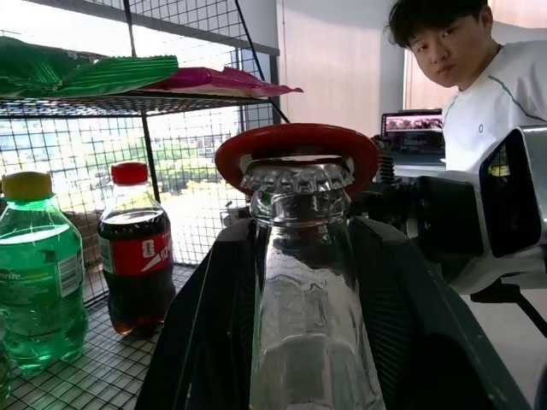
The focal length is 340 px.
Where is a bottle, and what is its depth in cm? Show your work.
Pixel: (43, 309)
Edge pixels: (33, 171), (47, 365)
Size in pixels = √((47 - 33)² + (365 - 171)²) = 195 px
Actual size ≈ 15.3 cm
Distance = focal length · actual size / size in pixels = 340 · 15.3 / 195 = 26.7 cm
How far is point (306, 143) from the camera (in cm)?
8.8
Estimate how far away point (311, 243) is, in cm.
9.2
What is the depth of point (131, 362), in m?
0.28
